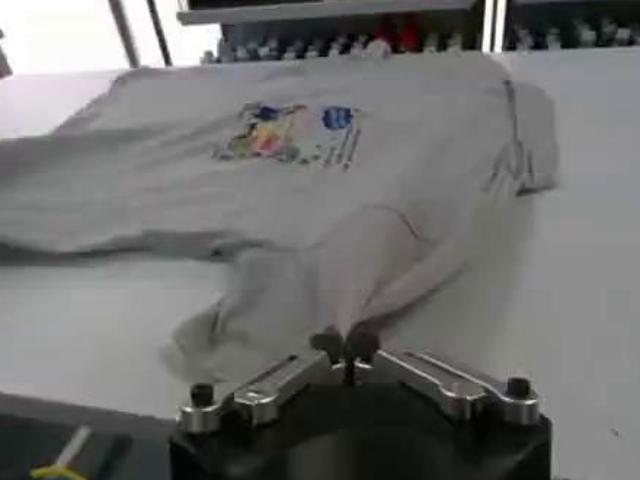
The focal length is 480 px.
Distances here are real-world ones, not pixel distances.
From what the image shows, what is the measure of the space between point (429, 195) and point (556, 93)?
0.862ft

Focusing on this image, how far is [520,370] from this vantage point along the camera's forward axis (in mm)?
253

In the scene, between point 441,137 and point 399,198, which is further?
point 441,137

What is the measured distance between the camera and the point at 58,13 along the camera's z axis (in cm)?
230.6

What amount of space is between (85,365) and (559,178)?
380 millimetres

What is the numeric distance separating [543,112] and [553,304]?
26.7 cm

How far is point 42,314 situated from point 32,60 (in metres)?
2.701

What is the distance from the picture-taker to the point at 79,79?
79.9 cm

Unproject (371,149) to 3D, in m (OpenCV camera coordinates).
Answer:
(0.049, -0.086, 0.454)

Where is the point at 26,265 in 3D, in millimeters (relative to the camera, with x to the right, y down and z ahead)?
(-234, 20, 388)

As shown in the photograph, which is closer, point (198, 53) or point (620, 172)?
point (620, 172)

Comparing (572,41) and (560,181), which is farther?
(572,41)

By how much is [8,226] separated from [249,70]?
0.416 m

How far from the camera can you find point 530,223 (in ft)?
1.161

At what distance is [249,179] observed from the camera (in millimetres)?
441

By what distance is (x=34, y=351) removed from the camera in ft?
1.015

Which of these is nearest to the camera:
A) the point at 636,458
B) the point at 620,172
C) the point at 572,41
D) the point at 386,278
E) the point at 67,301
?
the point at 636,458

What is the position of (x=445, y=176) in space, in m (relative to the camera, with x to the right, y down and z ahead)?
(0.105, -0.053, 0.398)

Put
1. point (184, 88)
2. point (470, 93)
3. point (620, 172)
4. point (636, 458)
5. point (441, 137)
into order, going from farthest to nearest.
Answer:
point (184, 88) → point (470, 93) → point (441, 137) → point (620, 172) → point (636, 458)

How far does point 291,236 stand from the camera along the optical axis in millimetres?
354

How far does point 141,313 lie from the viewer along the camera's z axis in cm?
32.9

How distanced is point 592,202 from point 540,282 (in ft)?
0.354

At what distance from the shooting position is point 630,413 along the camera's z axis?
227 mm
